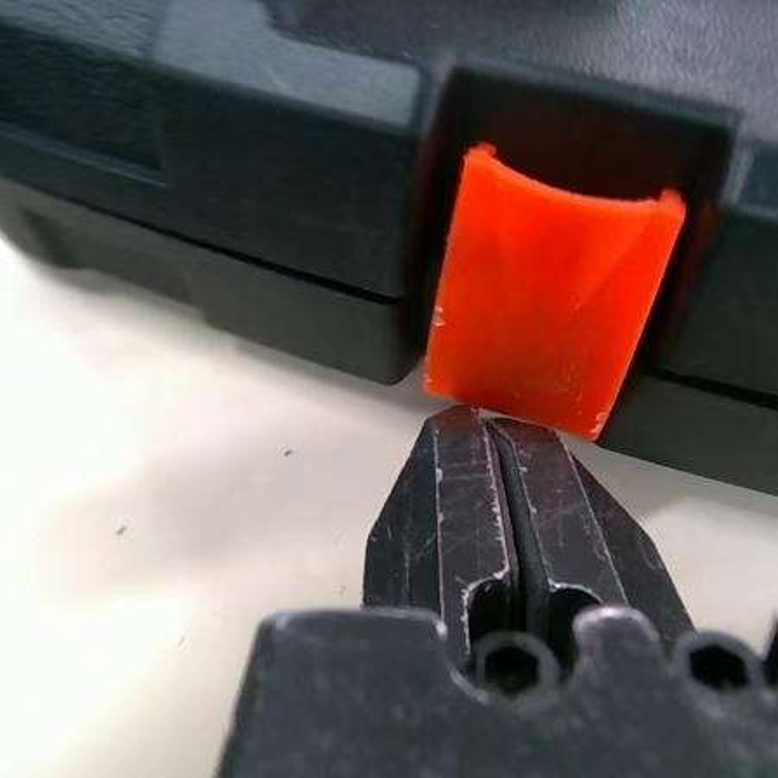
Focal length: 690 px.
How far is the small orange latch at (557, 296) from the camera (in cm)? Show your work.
Physical span ~ 2.7 cm
Edge pixels: (442, 268), (647, 318)
Span in the image = sqrt((647 - 442)**2 + (318 - 268)**2) = 211 px
Depth = focal length * physical span / span in the image = 690 * 2.7 / 211 = 8.8 cm
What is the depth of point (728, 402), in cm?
9.8
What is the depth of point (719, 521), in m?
0.113
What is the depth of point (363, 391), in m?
0.123
